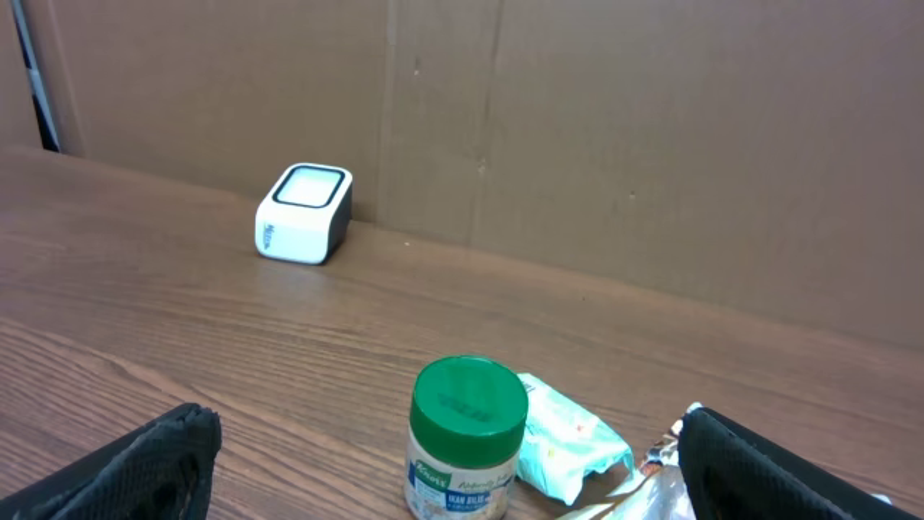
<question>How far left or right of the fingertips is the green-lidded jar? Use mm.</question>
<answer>6 to the right</answer>
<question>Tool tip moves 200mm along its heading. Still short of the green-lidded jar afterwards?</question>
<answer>No</answer>
